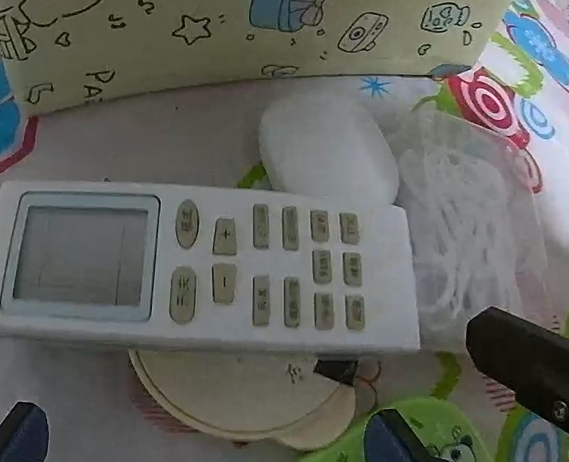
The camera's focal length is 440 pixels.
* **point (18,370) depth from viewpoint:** 110mm
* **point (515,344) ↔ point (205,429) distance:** 86mm
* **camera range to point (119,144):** 149mm
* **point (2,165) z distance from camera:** 135mm
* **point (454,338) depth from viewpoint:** 136mm
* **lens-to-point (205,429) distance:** 110mm
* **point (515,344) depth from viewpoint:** 97mm
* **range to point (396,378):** 140mm
